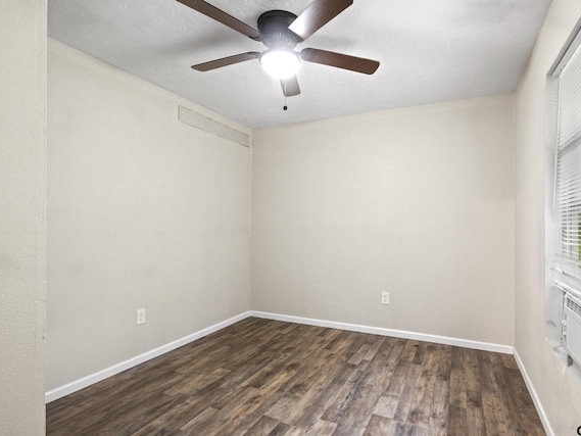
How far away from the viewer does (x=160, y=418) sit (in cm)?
216

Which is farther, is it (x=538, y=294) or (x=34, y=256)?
(x=538, y=294)

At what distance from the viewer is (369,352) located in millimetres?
3191

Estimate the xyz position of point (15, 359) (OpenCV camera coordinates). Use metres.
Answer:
(-0.81, 0.42, 1.07)

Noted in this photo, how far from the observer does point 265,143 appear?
173 inches

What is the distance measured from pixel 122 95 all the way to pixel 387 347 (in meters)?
3.23

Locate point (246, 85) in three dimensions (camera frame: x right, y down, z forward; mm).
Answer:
(-384, -1172, 3097)

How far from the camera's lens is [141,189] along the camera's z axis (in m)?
3.03

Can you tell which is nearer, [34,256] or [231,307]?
[34,256]

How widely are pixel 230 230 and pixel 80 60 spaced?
2157 millimetres

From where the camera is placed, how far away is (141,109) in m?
3.03

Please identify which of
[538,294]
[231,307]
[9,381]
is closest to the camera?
[9,381]

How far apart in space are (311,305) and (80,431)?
2522 millimetres

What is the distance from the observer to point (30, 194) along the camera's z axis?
1109mm

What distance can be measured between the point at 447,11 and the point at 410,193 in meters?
1.88

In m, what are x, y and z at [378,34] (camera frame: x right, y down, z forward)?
(0.57, -1.19, 2.23)

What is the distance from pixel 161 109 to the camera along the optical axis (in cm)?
322

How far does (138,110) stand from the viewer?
3004 mm

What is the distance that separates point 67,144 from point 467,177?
338cm

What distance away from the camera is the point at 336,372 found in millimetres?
2780

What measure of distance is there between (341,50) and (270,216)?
232cm

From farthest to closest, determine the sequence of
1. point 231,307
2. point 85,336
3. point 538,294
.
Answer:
point 231,307 → point 85,336 → point 538,294

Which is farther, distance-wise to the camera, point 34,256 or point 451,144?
point 451,144
